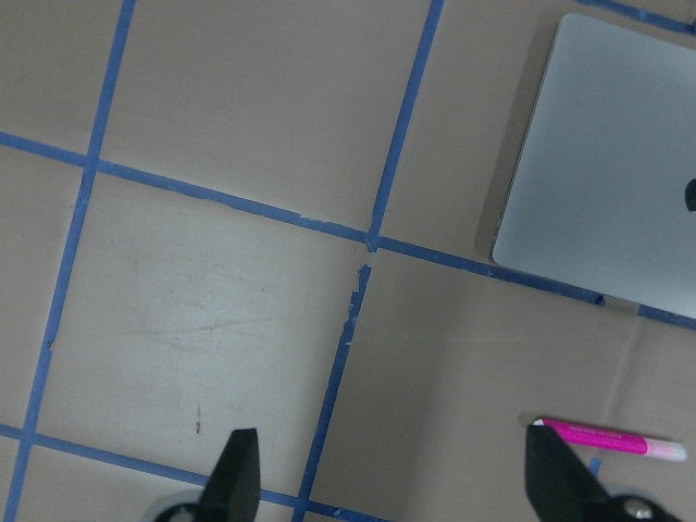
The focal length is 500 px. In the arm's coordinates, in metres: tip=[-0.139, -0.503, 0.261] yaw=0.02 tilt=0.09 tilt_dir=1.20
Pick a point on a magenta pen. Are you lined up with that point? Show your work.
Magenta pen: at (576, 434)
Going straight down, the gripper lands at: (357, 321)
Gap right in the picture ~ 0.185 m
Gap up in the picture ~ -0.102 m
Picture right, in the arm's axes = (cos(yaw), sin(yaw)) = (cos(0.02), sin(0.02)) = (1.000, 0.020)
Picture up, in the arm's axes = (-sin(yaw), cos(yaw)) = (-0.020, 1.000)
Move = gap right * picture right + gap up * picture up = 0.185 * (1.000, 0.020) + (-0.102) * (-0.020, 1.000) = (0.187, -0.098) m
Goal = tip + move = (-0.139, -0.503) + (0.187, -0.098) = (0.048, -0.601) m
Length of the move = sqrt(0.187**2 + (-0.098)**2) = 0.211 m
Lined up (within 0.02 m)? 0.211 >= 0.02, so no
